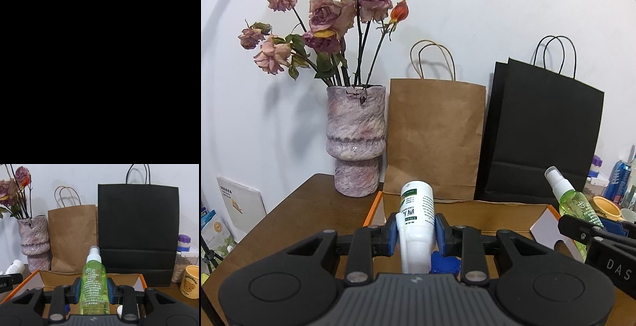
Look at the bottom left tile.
the green spray bottle seen at (x=94, y=285) depth estimate (centimeters) ... 11.0
pixel (x=125, y=299) range from camera (centimeters) ... 7.5
pixel (x=79, y=248) camera depth (centimeters) ... 44.9
pixel (x=125, y=299) → the green spray bottle seen at (x=94, y=285) length (centimeters) ... 4.1
pixel (x=181, y=243) depth (centimeters) ... 34.8
viewer distance to pixel (x=185, y=242) (centimeters) ... 34.2
